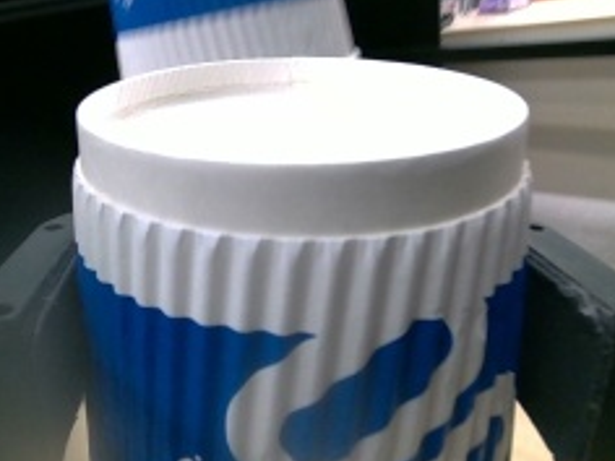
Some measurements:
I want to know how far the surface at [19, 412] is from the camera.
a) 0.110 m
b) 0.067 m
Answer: b
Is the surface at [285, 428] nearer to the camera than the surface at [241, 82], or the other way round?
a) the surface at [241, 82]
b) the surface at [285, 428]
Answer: b
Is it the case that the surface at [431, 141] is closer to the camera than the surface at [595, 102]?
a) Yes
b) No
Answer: a
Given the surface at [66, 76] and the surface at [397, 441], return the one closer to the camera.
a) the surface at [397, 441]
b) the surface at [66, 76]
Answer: a
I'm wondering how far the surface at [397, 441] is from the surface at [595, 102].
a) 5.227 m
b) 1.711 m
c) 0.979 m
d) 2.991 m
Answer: b
